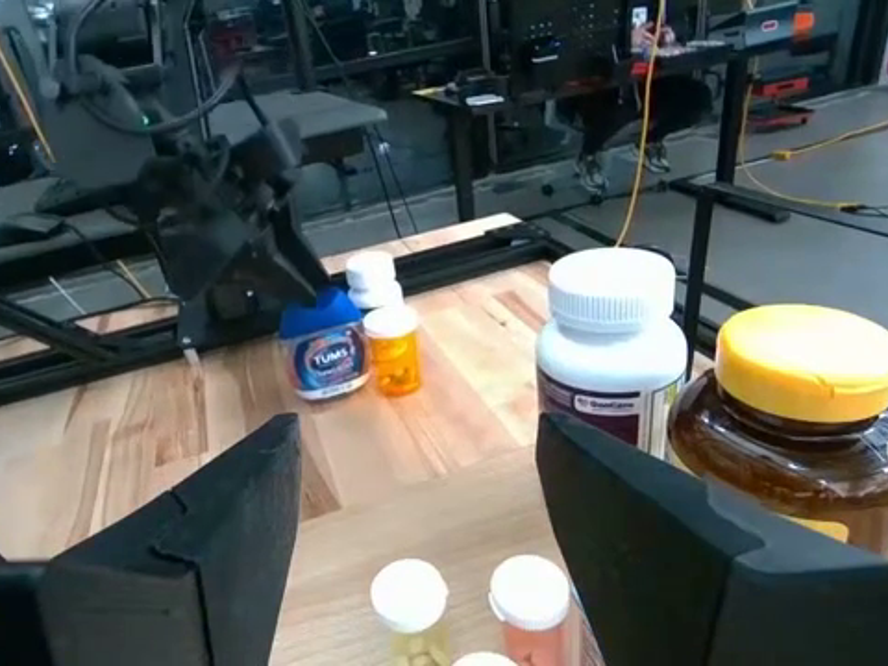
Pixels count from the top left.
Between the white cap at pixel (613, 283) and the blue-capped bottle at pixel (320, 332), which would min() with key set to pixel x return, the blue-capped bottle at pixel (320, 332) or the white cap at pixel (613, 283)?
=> the blue-capped bottle
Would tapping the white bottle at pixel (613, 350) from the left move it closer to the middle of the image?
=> no
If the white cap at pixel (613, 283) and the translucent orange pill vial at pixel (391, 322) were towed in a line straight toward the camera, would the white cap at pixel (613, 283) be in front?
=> yes
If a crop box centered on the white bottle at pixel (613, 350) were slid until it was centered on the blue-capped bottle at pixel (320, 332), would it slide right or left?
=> left
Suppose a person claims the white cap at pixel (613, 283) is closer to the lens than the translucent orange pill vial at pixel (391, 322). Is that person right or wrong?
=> right
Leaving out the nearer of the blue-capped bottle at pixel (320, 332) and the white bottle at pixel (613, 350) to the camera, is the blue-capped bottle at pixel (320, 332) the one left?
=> yes
